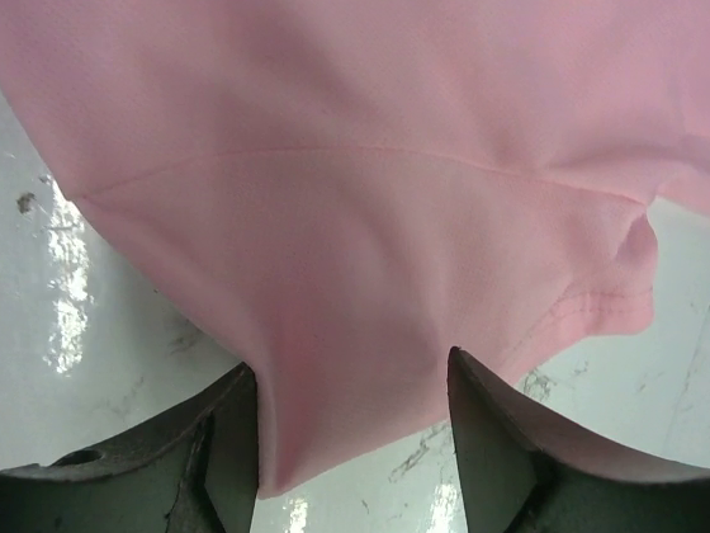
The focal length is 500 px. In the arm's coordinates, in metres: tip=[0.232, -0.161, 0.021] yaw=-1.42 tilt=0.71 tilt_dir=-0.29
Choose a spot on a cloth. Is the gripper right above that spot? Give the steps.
Cloth: at (365, 185)
Where the gripper would land: (353, 359)
Error right in the picture ≈ 0.005 m
Error up in the picture ≈ 0.053 m
Picture right, in the arm's axes = (cos(yaw), sin(yaw)) = (cos(-1.42), sin(-1.42)) = (0.150, -0.989)
Picture up, in the arm's axes = (-sin(yaw), cos(yaw)) = (0.989, 0.150)
Move = error right × picture right + error up × picture up = 0.005 × (0.150, -0.989) + 0.053 × (0.989, 0.150) = (0.053, 0.003) m
Target = tip + move = (0.232, -0.161) + (0.053, 0.003) = (0.285, -0.158) m
Length of the move = √(0.053² + 0.003²) = 0.053 m
Lined up (within 0.02 m)? 0.053 ≥ 0.02, so no
